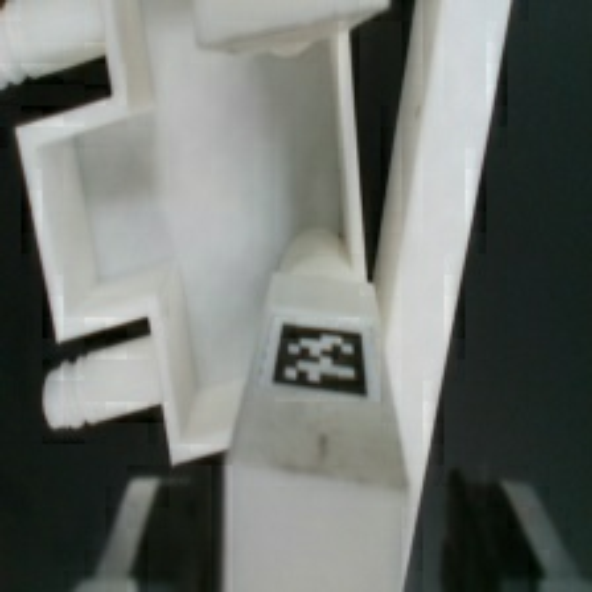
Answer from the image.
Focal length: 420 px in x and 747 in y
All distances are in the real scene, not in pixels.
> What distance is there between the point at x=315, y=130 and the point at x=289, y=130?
0.010 m.
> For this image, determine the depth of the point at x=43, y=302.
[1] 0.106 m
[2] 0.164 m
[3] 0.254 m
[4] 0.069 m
[2] 0.164 m
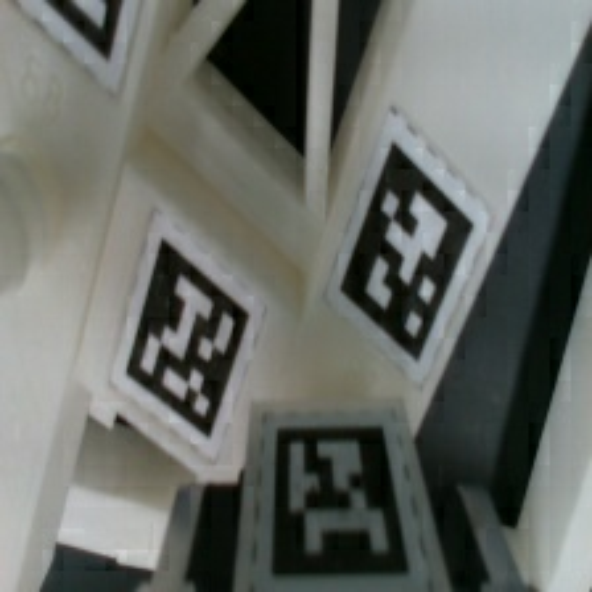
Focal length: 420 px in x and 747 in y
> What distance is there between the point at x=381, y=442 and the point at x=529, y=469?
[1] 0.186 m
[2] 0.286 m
[1] 0.186 m
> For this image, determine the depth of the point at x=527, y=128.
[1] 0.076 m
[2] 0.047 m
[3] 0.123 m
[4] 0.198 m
[1] 0.076 m
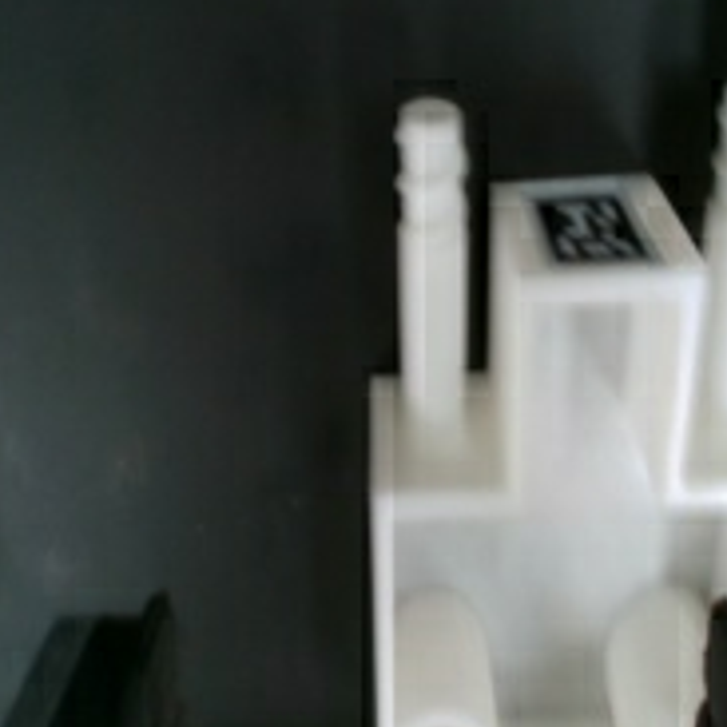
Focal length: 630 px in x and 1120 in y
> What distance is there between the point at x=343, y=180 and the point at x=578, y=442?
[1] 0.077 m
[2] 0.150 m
[1] 0.077 m
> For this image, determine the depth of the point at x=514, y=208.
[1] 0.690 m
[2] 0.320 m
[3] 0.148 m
[3] 0.148 m
